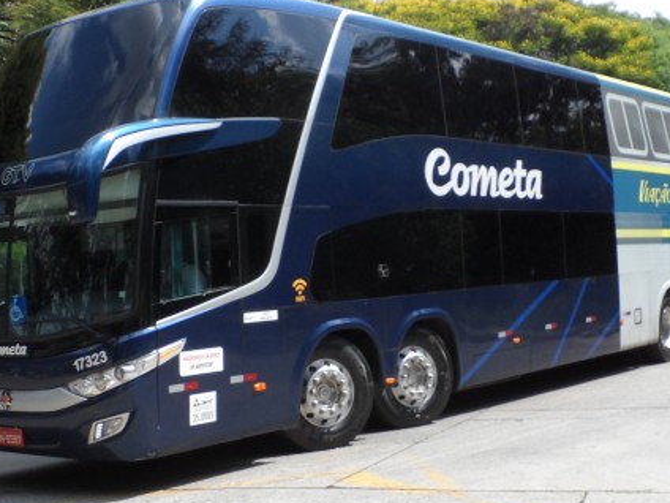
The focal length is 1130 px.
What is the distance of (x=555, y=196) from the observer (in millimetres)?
14399

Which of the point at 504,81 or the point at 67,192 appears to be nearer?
the point at 67,192

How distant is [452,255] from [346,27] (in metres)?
2.81

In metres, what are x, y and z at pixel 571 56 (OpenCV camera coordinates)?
(8.45, -6.99, 40.80)

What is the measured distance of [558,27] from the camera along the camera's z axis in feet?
134

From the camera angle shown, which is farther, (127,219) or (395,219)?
(395,219)

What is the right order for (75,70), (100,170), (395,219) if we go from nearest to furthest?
(100,170)
(75,70)
(395,219)

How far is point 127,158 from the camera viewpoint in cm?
871

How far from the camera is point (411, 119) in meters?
11.8

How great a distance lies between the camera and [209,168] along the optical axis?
9415mm

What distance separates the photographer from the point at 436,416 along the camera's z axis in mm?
12157

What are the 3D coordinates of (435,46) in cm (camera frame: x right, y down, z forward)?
(109, -223, 1236)

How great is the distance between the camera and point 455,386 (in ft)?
40.7

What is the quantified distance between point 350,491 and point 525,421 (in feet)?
12.7

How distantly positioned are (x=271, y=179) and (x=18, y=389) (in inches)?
111

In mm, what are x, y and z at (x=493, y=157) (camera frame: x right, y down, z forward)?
(1834, -1087, 13158)

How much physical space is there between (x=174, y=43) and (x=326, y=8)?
7.68 ft

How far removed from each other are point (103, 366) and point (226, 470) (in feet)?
6.32

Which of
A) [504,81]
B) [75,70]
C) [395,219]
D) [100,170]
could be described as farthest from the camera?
[504,81]

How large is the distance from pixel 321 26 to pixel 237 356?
11.1 ft

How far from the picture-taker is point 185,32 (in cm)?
924

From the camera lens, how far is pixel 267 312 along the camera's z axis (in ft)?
32.2
